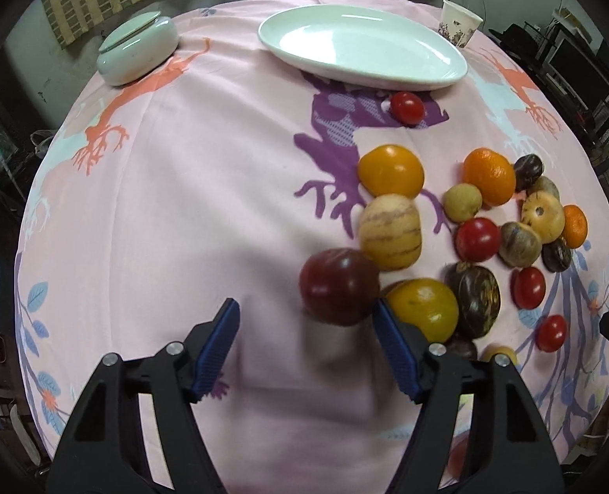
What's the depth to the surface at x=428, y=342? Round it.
3 inches
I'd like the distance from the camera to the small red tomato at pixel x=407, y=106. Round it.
6 inches
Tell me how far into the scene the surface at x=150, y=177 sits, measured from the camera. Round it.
6 inches
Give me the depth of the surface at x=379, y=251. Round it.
5 inches
